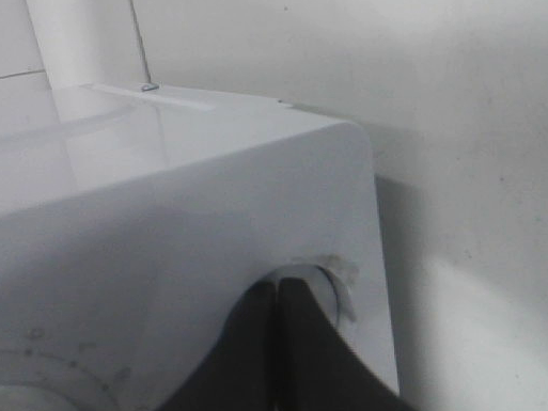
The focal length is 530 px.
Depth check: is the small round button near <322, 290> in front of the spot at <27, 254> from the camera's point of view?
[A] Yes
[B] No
B
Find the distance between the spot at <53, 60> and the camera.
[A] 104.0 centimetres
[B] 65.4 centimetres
B
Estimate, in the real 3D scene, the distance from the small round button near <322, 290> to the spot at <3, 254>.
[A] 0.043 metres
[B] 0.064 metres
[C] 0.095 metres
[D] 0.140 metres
B
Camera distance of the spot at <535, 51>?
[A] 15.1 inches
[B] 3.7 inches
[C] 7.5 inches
B
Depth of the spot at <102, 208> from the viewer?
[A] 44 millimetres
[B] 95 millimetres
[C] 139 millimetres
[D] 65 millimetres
B
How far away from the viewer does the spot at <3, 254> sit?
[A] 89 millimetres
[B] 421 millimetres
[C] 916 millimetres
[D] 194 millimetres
A
